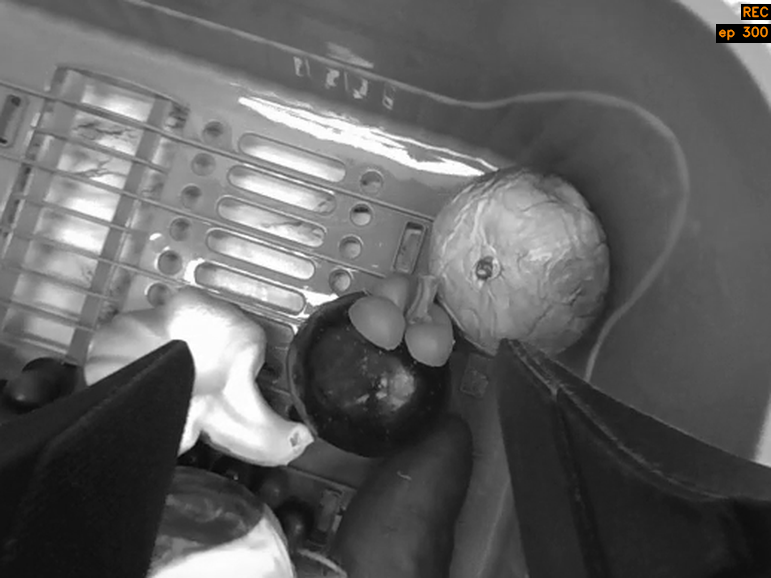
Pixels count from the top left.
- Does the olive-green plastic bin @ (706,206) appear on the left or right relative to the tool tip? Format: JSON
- {"value": "right"}
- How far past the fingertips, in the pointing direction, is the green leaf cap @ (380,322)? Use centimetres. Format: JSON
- {"value_cm": 5.5}
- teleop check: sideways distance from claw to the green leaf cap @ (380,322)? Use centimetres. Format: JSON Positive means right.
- {"right_cm": 1.0}
